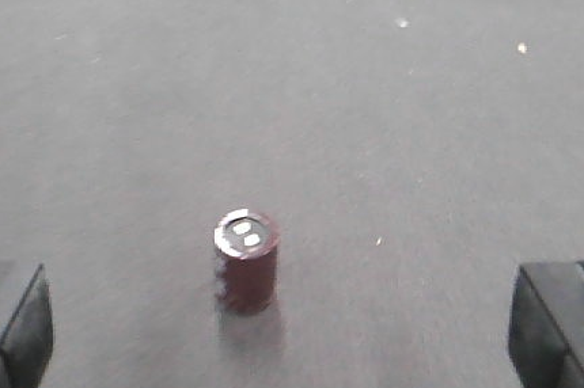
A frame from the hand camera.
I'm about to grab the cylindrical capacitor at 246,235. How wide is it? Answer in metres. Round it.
0.03 metres

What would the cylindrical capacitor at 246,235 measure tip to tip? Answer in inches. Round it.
2 inches

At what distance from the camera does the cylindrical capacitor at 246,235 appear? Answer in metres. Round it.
0.31 metres

